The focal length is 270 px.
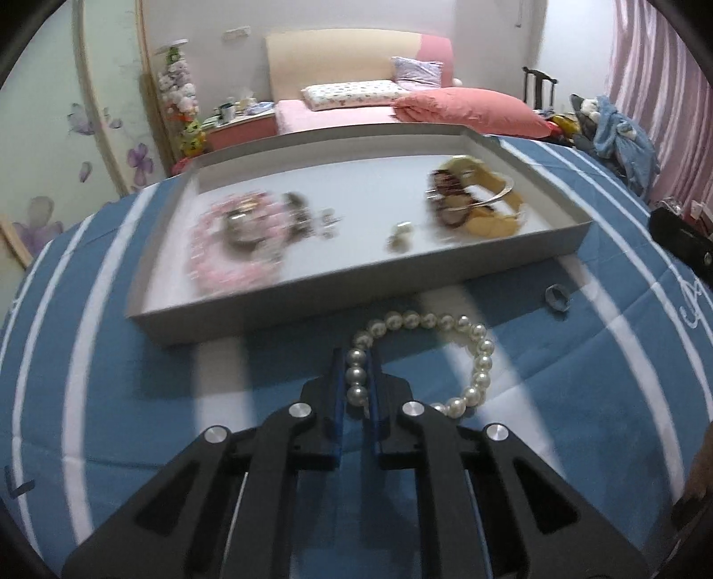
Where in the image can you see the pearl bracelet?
(484,363)

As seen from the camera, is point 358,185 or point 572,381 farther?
point 358,185

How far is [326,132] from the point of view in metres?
0.25

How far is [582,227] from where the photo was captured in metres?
0.14

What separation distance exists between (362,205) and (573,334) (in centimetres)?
17.6

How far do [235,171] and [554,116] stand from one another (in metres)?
2.39

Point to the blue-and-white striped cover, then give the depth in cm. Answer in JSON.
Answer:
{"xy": [134, 401], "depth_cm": 10.4}

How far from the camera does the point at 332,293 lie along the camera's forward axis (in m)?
0.12

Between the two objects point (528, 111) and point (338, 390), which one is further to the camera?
point (528, 111)

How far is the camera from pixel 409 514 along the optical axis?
0.08 meters

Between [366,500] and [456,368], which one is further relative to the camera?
[456,368]

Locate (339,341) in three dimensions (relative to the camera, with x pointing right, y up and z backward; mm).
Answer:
(-8, -25, -131)

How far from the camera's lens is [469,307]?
0.466 ft

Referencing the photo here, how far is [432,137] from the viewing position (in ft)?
0.89

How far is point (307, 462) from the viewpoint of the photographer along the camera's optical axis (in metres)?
0.06

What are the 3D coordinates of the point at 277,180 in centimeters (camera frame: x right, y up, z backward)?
(-7.3, 10.2, -23.4)

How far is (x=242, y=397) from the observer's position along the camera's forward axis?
0.11 m

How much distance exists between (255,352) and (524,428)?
136 millimetres

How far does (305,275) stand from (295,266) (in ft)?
0.03
